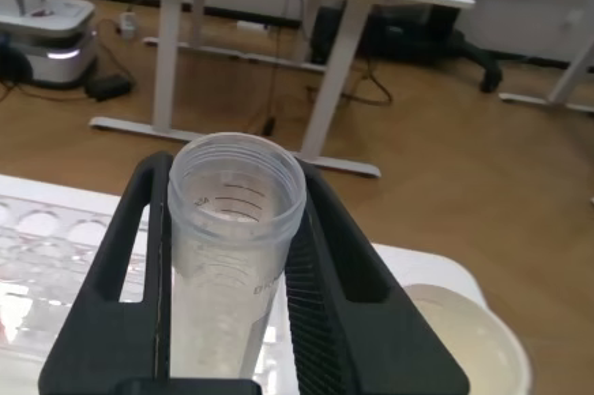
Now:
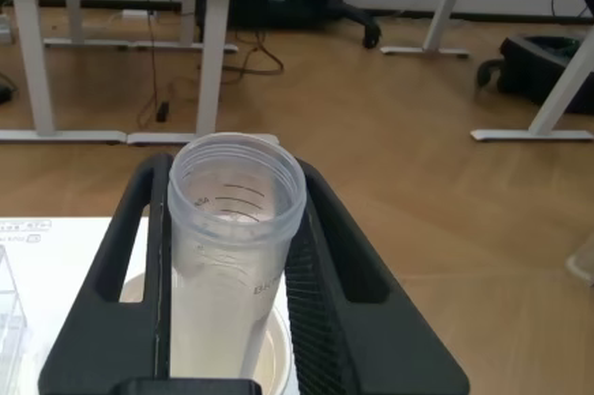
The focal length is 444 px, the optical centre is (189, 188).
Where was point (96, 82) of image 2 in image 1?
[208, 88]
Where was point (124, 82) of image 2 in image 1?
[234, 92]
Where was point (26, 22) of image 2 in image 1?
[167, 26]
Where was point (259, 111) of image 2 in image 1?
[363, 140]
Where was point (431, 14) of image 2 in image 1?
[564, 65]
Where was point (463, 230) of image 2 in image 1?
[570, 300]
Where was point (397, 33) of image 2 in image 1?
[519, 80]
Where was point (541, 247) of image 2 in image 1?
out of view
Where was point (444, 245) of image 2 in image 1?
[546, 311]
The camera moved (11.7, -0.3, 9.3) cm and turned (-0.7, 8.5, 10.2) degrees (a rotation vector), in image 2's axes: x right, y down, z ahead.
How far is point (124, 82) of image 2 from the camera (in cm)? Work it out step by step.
In image 1: (234, 92)
Lens distortion: small
With the camera's turn undone = (234, 92) rotated by (0.7, -8.5, -10.2) degrees = (150, 86)
Shift in x = 150 - 124 = 26 px
Pixels from centre = 150 - 189 = -39 px
Depth = (focal length × move right - pixels from centre × move ahead) / shift = (444 × 11.7 - (-39) × 9.3) / 26 = (5194.8 - (-362.7)) / 26 = 5557.5 / 26 = 213.8 cm
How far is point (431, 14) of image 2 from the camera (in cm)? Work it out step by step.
In image 1: (564, 65)
Lens distortion: small
With the camera's turn undone = (564, 65) rotated by (0.7, -8.5, -10.2) degrees = (440, 19)
Shift in x = 440 - 431 = 9 px, too small to triangulate
Depth ≈ 315.8 cm
